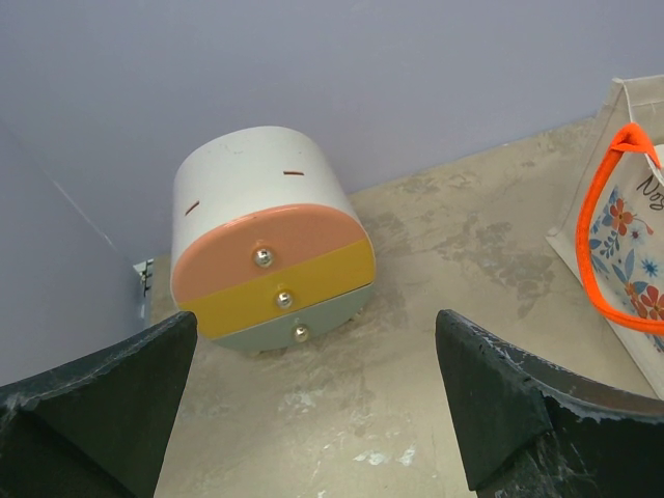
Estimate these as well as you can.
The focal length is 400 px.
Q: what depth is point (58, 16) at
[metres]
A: 0.467
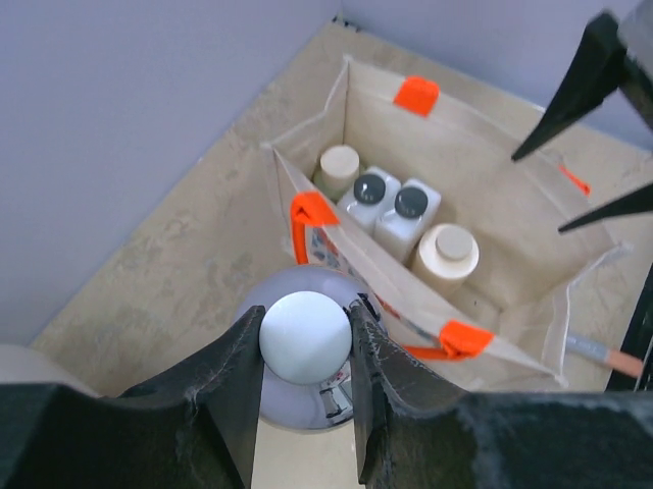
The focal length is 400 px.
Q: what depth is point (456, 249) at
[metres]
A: 0.437
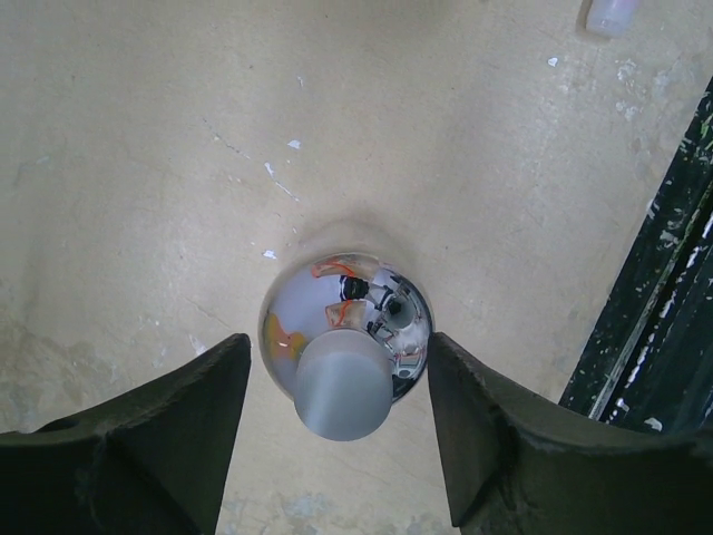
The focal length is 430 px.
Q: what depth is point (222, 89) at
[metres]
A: 0.260
